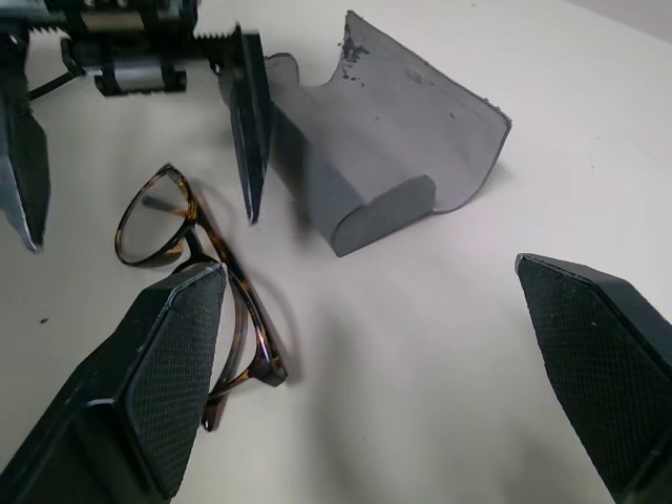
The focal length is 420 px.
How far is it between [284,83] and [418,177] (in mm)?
131

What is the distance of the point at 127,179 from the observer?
23.3 centimetres

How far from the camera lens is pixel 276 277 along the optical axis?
19.2 centimetres

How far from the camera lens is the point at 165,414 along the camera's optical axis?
0.067 meters

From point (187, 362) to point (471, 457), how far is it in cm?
10.8

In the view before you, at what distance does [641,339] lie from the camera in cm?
6.3

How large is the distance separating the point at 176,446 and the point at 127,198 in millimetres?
184

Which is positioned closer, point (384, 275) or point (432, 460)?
point (432, 460)

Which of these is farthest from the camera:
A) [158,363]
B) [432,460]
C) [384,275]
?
[384,275]

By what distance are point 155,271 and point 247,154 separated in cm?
7.6

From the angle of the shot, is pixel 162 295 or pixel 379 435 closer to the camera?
pixel 162 295

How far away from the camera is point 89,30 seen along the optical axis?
6.15 inches

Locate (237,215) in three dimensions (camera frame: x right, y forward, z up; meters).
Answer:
(-0.049, 0.218, 0.019)

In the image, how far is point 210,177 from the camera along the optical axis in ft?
0.776

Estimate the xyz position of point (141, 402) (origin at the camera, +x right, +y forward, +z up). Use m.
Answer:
(-0.028, 0.060, -0.022)

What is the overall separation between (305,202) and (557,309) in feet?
0.473

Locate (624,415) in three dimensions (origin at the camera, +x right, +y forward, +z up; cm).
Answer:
(4.7, 6.6, -2.6)

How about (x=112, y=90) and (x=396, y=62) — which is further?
(x=396, y=62)

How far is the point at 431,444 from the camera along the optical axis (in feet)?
0.470

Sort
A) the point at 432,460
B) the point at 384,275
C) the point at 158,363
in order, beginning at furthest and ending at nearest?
the point at 384,275, the point at 432,460, the point at 158,363

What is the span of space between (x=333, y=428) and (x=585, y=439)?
91 millimetres

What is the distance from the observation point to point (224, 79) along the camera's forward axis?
0.186 meters

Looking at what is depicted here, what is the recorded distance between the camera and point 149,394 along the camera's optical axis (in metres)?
0.063
